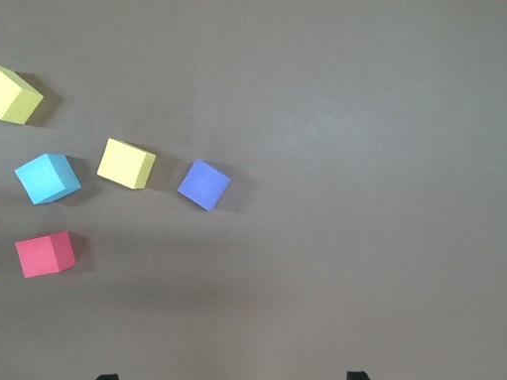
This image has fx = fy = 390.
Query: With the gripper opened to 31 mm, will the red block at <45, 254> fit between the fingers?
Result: No.
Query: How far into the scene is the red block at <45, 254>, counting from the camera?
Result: Estimated at 61.8 cm.
